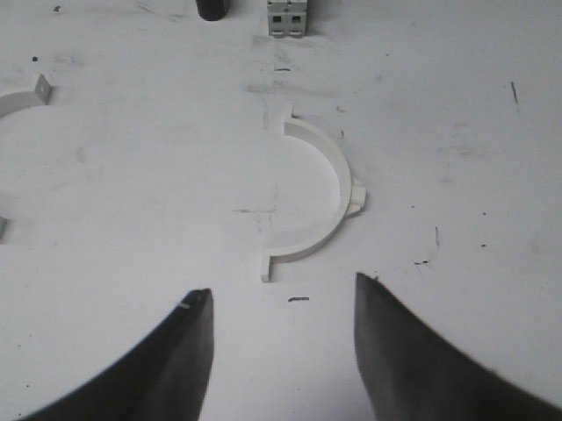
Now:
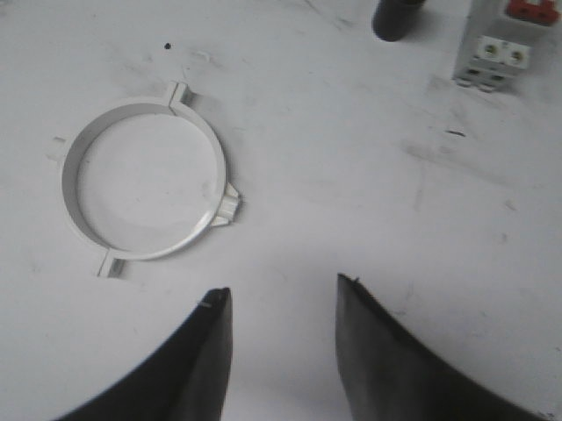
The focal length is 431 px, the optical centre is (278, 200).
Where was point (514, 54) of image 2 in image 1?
out of view
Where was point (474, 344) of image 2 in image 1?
[336, 216]
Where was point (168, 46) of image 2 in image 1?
[35, 58]
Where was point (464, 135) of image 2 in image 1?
[289, 70]
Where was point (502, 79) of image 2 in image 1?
[300, 19]
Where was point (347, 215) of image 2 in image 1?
[208, 146]
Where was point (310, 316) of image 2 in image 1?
[191, 231]
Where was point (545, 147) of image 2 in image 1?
[353, 64]
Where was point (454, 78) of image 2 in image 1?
[270, 34]
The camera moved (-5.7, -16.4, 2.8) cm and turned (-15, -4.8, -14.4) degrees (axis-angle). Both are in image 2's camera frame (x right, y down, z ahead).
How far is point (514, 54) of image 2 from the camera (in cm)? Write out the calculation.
Same point in image 1: out of view, so can't triangulate
Depth ~ 29.7 cm
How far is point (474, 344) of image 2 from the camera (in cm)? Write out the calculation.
Same point in image 1: (336, 216)
Lens distortion: small
With the camera's turn undone = (336, 216) rotated by (15, 4.8, 14.4) degrees = (383, 121)
Shift in y = 121 - 344 = -223 px
Pixels from centre = 121 - 200 = -79 px
Depth = (focal length * move down - pixels from centre * move ahead) / shift = (431 * (-16.4) - (-79) * 2.8) / (-223) = (-7068.4 - (-221.2)) / (-223) = -6847.2 / (-223) = 30.7 cm
